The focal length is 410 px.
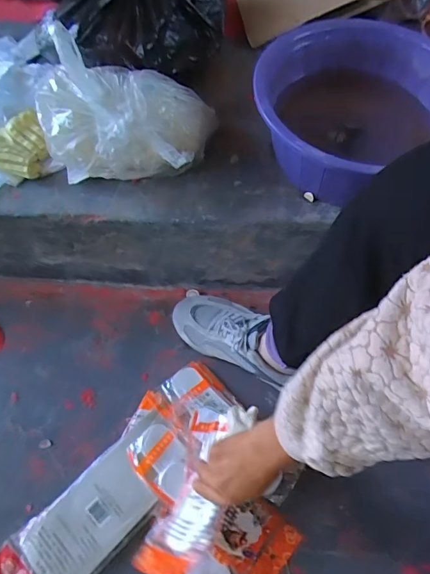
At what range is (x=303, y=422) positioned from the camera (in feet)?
1.113

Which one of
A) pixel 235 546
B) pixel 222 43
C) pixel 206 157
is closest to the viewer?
pixel 235 546

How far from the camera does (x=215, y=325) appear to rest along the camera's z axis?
1.999ft

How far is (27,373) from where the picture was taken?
2.097 ft

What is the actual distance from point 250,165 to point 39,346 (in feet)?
1.415

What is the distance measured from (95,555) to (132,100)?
565 millimetres

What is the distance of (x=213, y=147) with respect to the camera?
61.8 cm

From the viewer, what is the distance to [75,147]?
0.529m

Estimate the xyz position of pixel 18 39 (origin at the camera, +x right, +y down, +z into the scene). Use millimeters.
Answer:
(-338, -425, 745)

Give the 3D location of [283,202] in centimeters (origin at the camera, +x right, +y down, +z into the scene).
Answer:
(9.5, -11.6, 57.6)

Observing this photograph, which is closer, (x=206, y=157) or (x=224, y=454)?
(x=224, y=454)

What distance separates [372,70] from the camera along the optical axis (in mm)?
604

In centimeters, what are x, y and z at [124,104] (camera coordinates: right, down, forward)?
(-10.5, -21.1, 49.6)

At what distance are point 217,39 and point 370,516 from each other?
0.753 m

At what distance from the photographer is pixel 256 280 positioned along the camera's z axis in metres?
0.683

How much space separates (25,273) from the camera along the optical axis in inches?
27.52

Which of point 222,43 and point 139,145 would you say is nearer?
point 139,145

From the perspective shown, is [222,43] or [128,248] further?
[222,43]

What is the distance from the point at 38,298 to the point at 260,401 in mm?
410

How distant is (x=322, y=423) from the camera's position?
0.992ft

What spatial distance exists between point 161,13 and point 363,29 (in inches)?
11.27

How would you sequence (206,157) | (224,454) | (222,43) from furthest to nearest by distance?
(222,43)
(206,157)
(224,454)

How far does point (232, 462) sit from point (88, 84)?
0.469 m
